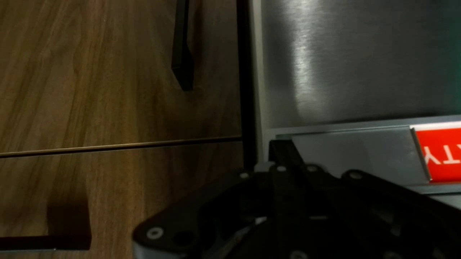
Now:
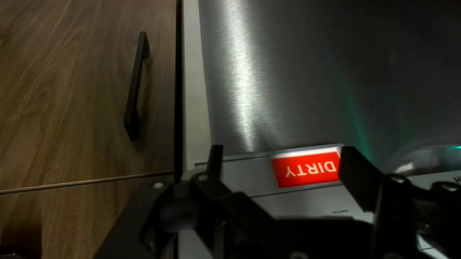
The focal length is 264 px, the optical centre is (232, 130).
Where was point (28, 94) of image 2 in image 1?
[57, 21]
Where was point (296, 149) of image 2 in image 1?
[440, 115]
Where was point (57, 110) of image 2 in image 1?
[91, 45]
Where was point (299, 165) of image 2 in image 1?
[445, 145]
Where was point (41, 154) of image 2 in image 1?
[78, 105]
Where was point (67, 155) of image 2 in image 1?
[107, 107]
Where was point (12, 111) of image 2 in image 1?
[41, 46]
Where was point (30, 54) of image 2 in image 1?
out of view
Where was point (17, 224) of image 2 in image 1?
[62, 195]
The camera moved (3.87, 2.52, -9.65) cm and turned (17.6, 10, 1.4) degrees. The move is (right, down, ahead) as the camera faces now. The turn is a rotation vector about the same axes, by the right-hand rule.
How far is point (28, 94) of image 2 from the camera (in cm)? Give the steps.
Match in image 1: (57, 21)
Lens distortion: small
With the camera's turn undone = (57, 21) rotated by (-17.6, -10, -1.4) degrees = (-3, 104)
Shift in x = -3 - 28 = -31 px
Pixels from centre = -3 - 232 = -235 px
Depth = (focal length * move right - pixels from centre * move ahead) / shift = (264 * 3.87 - (-235) * (-9.65)) / (-31) = (1021.68 - 2267.75) / (-31) = -1246.07 / (-31) = 40.2 cm
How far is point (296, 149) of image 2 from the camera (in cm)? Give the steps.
Match in image 1: (440, 115)
Lens distortion: small
With the camera's turn undone = (440, 115) rotated by (-17.6, -10, -1.4) degrees = (378, 191)
Shift in x = 378 - 296 = 82 px
Pixels from centre = 378 - 232 = 146 px
Depth = (focal length * move right - pixels from centre * move ahead) / shift = (264 * 3.87 - 146 * (-9.65)) / 82 = (1021.68 - (-1408.9)) / 82 = 2430.58 / 82 = 29.6 cm
